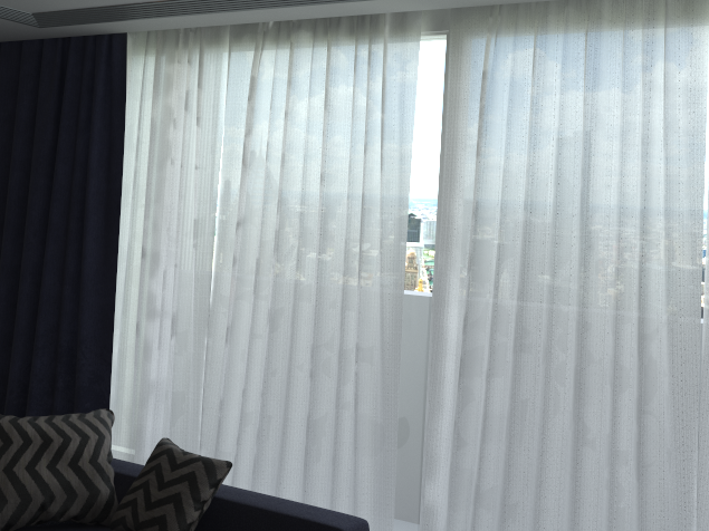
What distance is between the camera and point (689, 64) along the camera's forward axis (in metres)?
3.59

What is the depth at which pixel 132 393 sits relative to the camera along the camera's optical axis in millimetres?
5306

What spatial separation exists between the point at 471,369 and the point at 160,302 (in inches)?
73.4

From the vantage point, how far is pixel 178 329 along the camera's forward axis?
5044 mm

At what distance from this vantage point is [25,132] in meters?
5.62

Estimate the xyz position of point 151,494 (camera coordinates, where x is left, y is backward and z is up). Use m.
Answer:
(0.80, -4.06, -0.89)

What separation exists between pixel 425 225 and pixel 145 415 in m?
1.85

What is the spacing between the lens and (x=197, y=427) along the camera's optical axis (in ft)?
16.4

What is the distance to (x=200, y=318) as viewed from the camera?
4998 mm

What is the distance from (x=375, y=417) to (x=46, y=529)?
1412mm

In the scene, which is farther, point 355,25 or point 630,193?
point 355,25

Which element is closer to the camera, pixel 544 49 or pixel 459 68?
pixel 544 49

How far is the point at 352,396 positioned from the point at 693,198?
178 centimetres

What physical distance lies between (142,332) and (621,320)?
2537 millimetres

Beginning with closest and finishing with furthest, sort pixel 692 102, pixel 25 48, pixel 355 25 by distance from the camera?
pixel 692 102, pixel 355 25, pixel 25 48

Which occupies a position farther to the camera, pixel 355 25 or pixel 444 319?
pixel 355 25

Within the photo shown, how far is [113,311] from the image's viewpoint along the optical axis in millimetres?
5251

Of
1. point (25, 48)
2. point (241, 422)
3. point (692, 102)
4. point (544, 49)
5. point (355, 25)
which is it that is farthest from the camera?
point (25, 48)

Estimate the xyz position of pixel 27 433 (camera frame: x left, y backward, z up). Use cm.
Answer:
(133, -420, -68)

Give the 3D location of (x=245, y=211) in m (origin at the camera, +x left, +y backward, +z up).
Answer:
(0.53, -4.79, 0.26)

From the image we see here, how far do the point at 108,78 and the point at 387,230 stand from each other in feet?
6.38

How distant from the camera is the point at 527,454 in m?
3.99

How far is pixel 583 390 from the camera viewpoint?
3.81 m
